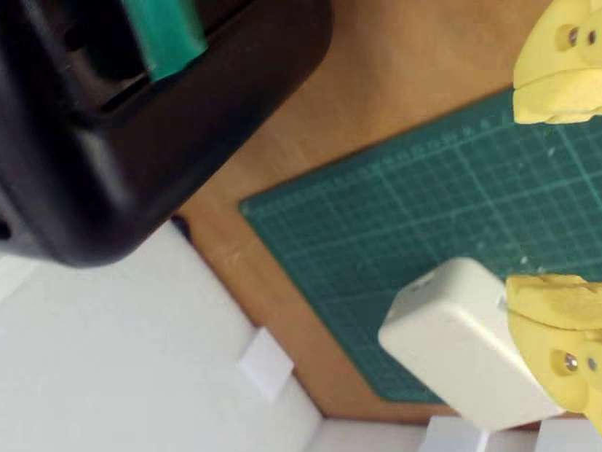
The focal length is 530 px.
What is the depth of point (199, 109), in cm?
31.6
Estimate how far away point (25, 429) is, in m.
0.594
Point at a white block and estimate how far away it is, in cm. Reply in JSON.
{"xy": [267, 364], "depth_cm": 78.7}
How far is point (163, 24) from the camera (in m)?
0.245
